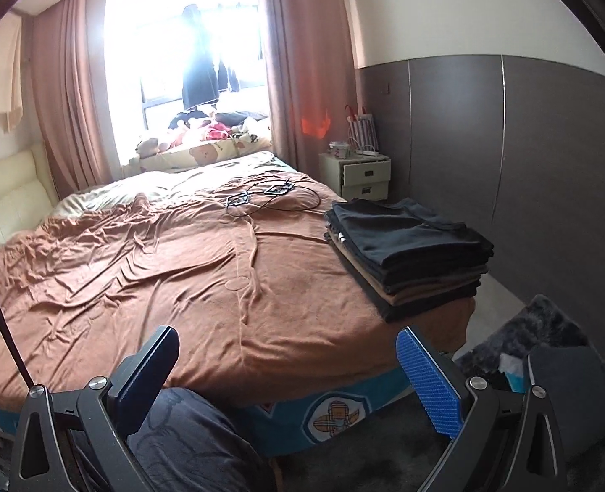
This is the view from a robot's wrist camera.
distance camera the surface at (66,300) ~44.8 cm
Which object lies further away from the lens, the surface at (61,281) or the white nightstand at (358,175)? the white nightstand at (358,175)
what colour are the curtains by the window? dusty pink
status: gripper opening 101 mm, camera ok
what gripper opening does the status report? the status gives a gripper opening of 101 mm.
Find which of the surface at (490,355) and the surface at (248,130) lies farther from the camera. the surface at (248,130)
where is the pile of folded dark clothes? it's on the corner of the bed.
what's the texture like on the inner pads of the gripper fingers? ridged, with fine lines
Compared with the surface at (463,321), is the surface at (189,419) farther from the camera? no
